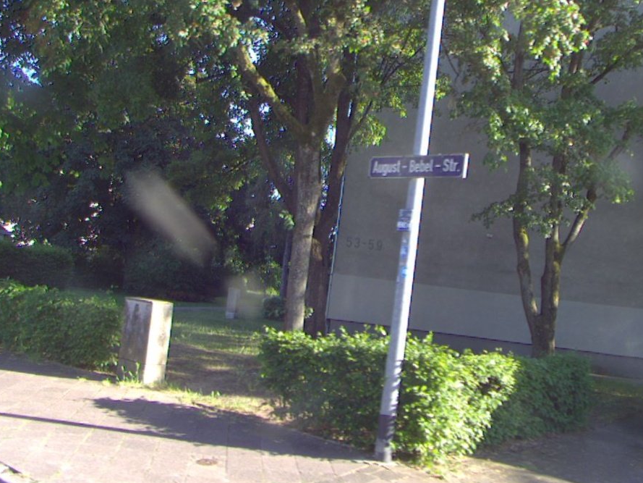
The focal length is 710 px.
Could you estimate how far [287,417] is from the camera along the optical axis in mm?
7293

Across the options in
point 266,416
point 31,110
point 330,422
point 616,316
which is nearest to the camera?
point 330,422

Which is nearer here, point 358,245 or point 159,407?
point 159,407

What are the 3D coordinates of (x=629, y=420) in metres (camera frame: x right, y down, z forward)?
(4.95, 2.76, 11.21)

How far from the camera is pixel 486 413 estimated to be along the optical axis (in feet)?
24.2

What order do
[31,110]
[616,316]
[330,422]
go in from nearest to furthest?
[330,422] < [31,110] < [616,316]

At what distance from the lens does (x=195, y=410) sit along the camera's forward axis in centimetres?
784

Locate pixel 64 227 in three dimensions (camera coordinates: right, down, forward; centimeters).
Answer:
(-1615, -84, 4525)

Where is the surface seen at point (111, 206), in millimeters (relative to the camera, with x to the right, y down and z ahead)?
(-12366, -1904, 42477)

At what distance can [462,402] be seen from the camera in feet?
22.2

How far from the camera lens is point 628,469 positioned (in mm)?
7392

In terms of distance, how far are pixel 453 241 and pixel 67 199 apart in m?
26.8

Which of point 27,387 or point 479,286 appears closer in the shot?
point 27,387

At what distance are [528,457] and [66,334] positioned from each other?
20.7 feet

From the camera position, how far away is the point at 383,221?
72.1ft

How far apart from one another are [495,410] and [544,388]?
1444mm

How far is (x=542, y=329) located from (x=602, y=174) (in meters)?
5.28

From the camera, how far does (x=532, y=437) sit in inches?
332

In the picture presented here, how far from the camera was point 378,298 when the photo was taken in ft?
71.5

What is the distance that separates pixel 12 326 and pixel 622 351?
55.8 feet

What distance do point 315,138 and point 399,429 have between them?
13.9 ft

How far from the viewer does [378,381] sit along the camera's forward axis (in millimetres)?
6710

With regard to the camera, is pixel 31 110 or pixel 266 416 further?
pixel 31 110
